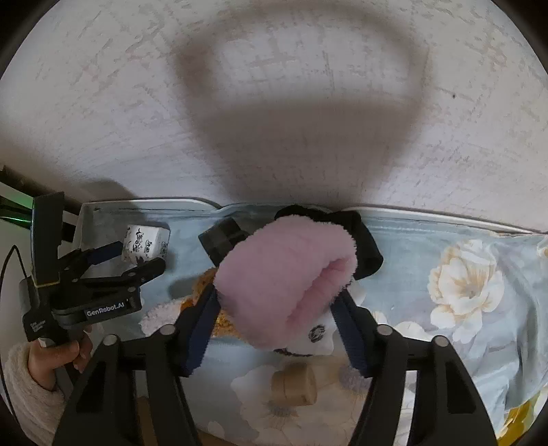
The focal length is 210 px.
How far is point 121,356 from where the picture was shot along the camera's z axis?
0.053 m
